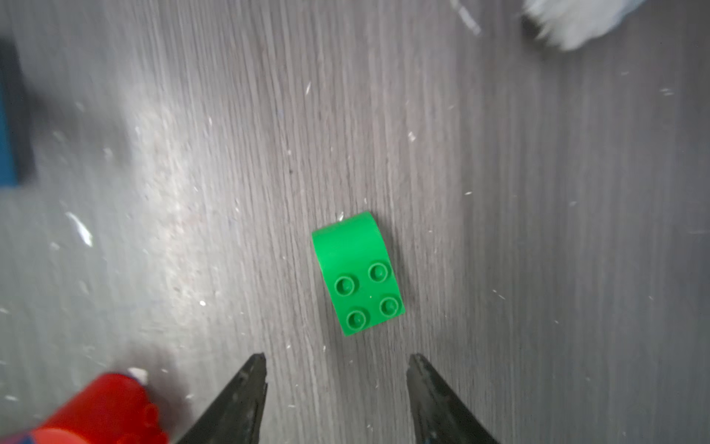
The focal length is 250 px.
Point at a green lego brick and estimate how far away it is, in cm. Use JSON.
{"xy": [348, 244], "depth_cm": 11.4}
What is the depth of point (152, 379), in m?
0.13
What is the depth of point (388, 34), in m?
0.12
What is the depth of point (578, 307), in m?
0.15
